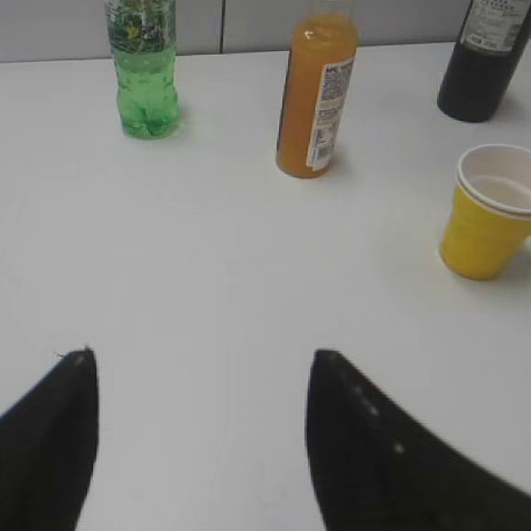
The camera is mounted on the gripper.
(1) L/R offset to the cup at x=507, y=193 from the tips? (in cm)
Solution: Probably 22.2 cm right.
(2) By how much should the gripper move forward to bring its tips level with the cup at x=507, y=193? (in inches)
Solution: The cup at x=507, y=193: 11.7 in.
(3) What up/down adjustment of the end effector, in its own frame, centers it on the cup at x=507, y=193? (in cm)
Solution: Go 4.0 cm down.
